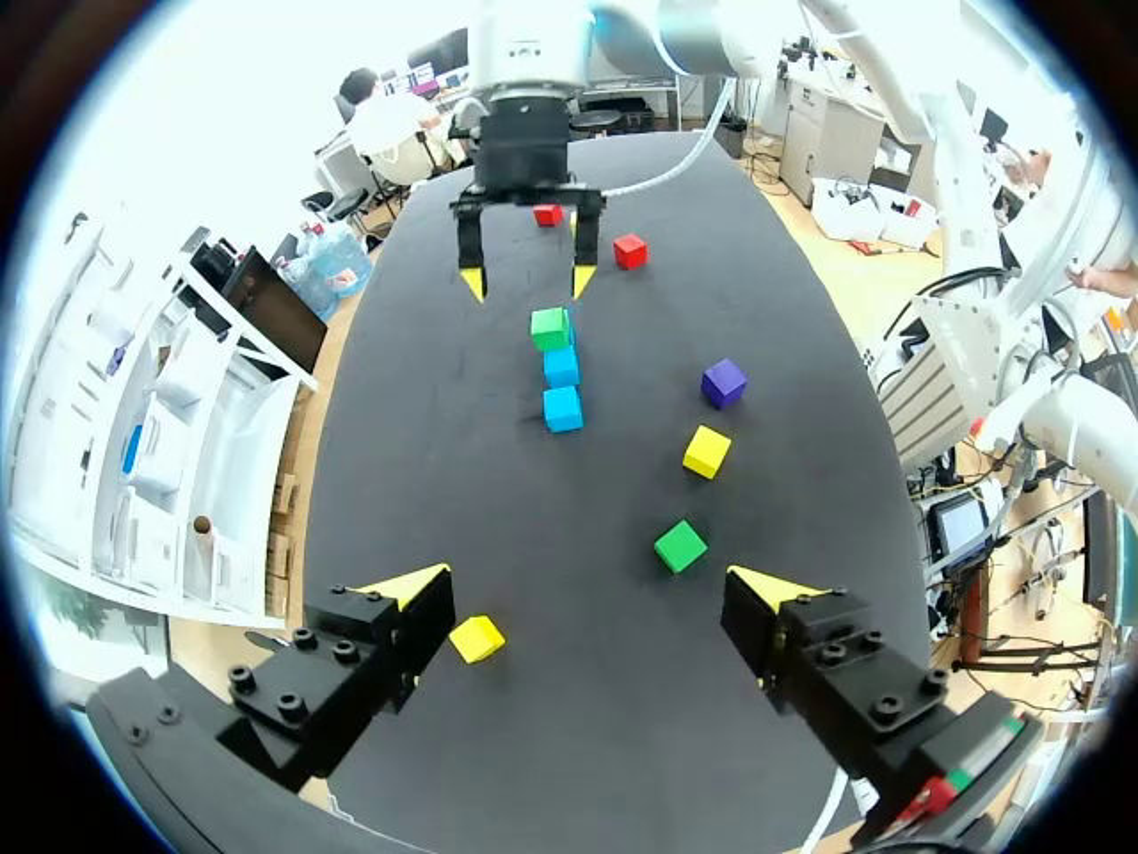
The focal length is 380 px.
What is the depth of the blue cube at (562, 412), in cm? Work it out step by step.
Actual size ≈ 4.0 cm
Opposite edges: (559, 389), (566, 431)
Apparent size = √((566 − 559)² + (431 − 389)²) = 43 px
Depth = focal length × actual size / apparent size = 380 × 4.0 / 43 = 35.3 cm
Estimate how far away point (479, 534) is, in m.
0.34
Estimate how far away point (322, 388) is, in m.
1.50
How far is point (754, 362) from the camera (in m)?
0.36
